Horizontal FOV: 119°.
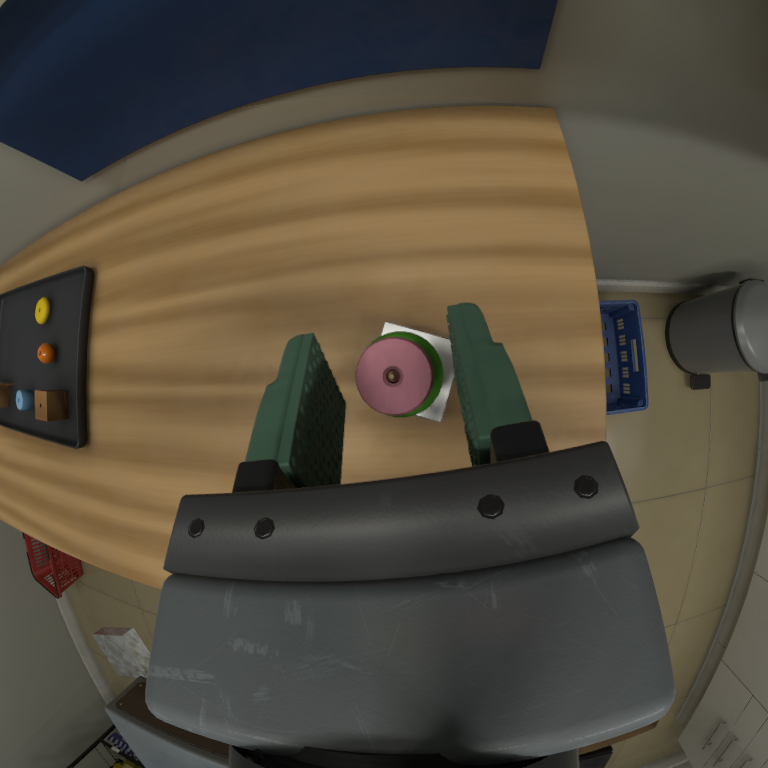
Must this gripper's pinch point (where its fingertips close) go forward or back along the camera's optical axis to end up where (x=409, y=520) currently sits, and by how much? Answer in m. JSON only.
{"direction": "back", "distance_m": 0.070}

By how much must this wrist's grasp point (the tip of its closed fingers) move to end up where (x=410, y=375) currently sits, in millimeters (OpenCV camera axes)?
(7, 6, -1)

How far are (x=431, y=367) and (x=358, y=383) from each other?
27 mm

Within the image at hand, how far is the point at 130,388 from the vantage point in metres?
0.328

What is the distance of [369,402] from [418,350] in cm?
2.6

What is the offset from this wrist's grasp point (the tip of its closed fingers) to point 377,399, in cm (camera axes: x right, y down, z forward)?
(-0.5, 1.4, 0.1)

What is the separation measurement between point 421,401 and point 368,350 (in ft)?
0.086

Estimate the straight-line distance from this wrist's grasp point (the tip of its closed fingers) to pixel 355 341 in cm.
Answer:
16.3

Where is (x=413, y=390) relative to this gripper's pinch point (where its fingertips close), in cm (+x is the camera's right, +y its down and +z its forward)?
(0.8, 1.1, -0.1)

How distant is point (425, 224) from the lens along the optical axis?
0.921 ft

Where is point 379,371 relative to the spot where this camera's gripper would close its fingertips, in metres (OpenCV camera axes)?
(-0.004, 0.004, 0.000)

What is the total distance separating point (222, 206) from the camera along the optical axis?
1.013ft

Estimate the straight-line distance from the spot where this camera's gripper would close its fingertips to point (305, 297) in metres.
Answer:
0.189

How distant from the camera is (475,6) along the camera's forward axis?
14.7cm

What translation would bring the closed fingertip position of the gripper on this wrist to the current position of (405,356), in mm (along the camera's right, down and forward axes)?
(5, -1, -1)

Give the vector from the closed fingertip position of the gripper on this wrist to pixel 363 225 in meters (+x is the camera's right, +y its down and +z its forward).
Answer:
(-0.020, -0.124, 0.157)

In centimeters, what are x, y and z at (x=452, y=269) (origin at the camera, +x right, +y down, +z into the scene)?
(5.4, -9.0, 27.8)

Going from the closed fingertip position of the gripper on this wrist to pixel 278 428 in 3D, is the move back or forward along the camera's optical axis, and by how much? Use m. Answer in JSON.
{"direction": "back", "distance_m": 0.038}

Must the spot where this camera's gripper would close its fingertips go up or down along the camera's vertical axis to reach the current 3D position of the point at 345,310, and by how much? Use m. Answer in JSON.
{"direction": "up", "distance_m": 0.050}

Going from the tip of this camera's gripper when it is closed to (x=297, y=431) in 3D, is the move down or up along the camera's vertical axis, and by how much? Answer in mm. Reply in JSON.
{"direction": "down", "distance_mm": 21}
